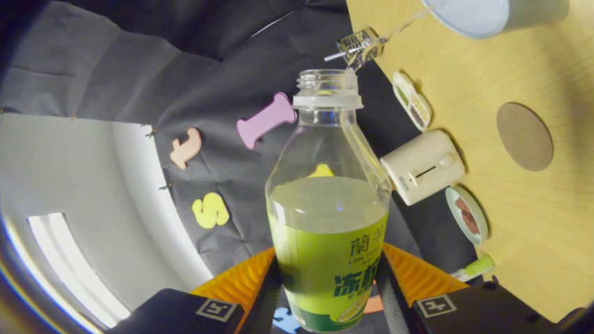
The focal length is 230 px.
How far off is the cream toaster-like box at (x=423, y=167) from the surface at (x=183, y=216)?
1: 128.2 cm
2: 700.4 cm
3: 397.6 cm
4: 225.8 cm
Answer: 1
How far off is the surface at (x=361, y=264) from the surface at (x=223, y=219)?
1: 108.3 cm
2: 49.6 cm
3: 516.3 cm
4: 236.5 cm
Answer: 1
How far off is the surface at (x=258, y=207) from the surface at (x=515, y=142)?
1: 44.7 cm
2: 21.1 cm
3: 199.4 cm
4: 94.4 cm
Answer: 4
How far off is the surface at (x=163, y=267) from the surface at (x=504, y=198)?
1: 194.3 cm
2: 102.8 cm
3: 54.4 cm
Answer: 1
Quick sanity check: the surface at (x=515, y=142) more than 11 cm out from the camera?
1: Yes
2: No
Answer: 1
